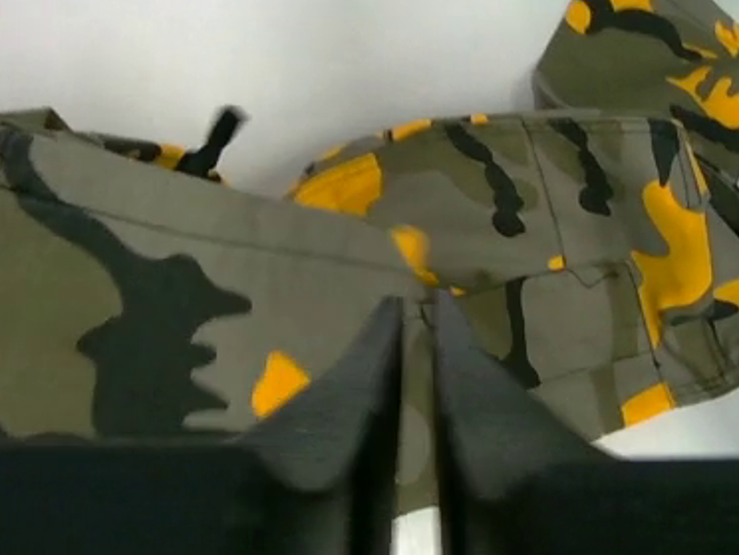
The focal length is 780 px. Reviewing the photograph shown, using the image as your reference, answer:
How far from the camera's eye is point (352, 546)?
7.8cm

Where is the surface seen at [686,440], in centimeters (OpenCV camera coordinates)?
(21.8, 11.2, 53.1)

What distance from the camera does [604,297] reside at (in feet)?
1.635

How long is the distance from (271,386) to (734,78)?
1.411 feet

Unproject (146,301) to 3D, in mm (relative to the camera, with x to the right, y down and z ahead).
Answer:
(-98, 10, 353)

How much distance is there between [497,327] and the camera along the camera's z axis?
48.8 cm

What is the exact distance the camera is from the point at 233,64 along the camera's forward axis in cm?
48.3

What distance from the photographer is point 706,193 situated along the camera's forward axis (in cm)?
44.9

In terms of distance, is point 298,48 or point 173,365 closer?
point 173,365

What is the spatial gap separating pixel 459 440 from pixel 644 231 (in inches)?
16.84

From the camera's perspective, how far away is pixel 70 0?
0.461 m

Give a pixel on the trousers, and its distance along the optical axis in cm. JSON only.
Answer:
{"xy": [169, 289], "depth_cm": 35.9}

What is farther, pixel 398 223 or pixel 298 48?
pixel 298 48

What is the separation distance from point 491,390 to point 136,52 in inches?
16.91

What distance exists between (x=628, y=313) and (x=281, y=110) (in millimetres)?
259

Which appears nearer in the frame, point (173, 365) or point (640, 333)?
point (173, 365)

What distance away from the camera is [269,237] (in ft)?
1.302

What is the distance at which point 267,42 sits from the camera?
49.1 centimetres
